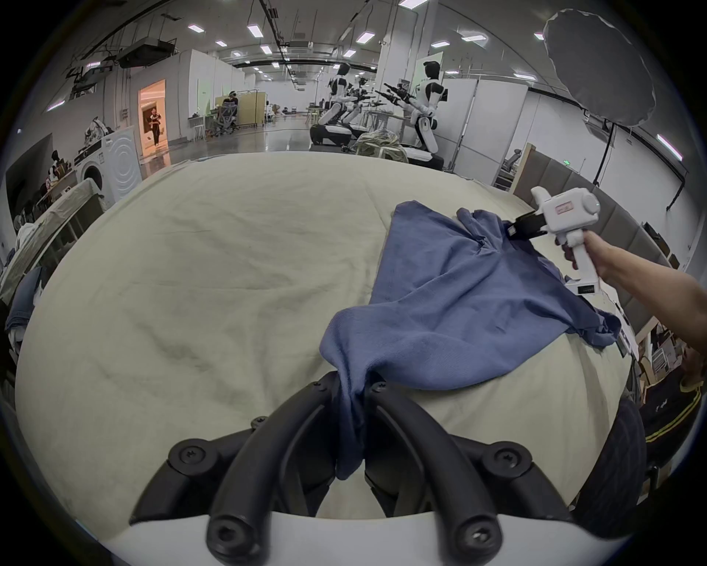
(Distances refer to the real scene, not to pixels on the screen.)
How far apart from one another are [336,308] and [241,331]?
103 millimetres

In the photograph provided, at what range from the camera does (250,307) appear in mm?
207

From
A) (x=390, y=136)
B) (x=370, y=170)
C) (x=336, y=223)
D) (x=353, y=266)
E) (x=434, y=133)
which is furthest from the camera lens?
(x=434, y=133)

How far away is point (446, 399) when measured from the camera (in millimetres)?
149

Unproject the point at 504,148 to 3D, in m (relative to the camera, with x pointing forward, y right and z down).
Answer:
(1.837, 1.924, -1.730)

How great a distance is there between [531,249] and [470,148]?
3.171 metres

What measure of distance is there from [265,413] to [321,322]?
0.104 metres

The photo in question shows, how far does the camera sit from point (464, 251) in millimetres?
328

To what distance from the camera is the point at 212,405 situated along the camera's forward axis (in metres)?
0.131

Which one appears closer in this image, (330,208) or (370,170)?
(330,208)

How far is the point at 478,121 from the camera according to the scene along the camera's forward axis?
82.38 inches

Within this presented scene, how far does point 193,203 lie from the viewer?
35.6cm

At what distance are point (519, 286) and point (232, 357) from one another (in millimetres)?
404

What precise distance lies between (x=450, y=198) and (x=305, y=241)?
1.696ft

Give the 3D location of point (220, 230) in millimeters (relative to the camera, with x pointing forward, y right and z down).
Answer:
(295, -222, -89)

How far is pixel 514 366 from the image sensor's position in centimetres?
17.0

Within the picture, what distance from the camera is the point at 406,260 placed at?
0.286m

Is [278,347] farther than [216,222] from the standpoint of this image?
No

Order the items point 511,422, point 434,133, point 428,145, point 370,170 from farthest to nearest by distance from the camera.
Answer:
point 434,133 > point 428,145 > point 370,170 > point 511,422

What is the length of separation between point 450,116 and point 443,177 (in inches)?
128.82

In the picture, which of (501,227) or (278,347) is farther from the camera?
(501,227)

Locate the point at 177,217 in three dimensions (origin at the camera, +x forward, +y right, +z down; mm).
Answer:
(313, -359, -136)

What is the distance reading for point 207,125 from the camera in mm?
3774
